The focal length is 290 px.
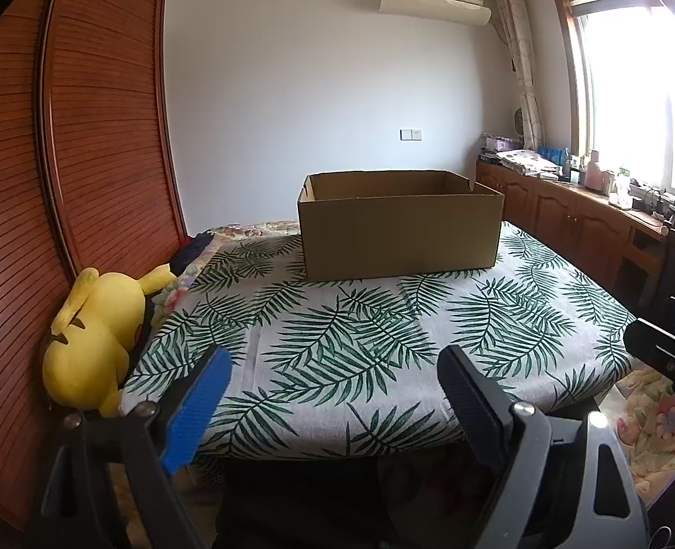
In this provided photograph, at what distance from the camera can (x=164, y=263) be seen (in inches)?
42.38

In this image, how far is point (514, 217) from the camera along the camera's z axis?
1.721 m

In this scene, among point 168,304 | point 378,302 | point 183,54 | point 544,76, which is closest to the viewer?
point 378,302

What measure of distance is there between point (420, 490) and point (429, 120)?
2.286m

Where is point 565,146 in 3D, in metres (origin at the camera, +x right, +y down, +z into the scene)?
(1.580, -0.871, 1.409)

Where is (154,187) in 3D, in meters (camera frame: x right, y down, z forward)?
(-0.763, -0.358, 1.002)

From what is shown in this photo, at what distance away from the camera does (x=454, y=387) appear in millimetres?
95

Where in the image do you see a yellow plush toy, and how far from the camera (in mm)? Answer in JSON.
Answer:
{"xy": [96, 338], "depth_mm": 438}

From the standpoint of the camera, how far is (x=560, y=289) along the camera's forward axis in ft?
1.153

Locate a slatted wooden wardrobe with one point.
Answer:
[77,143]

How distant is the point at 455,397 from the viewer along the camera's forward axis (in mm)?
92

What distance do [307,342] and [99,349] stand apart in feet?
1.560

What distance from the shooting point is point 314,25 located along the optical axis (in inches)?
60.83

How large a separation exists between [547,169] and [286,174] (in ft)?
6.070

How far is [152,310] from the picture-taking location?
2.278ft

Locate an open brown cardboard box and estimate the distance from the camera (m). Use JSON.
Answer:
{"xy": [400, 233], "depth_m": 0.390}

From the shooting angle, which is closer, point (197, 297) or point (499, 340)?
point (499, 340)

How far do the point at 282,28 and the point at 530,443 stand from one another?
7.870 feet

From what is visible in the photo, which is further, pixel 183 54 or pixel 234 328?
pixel 183 54

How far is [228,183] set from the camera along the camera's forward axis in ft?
6.844
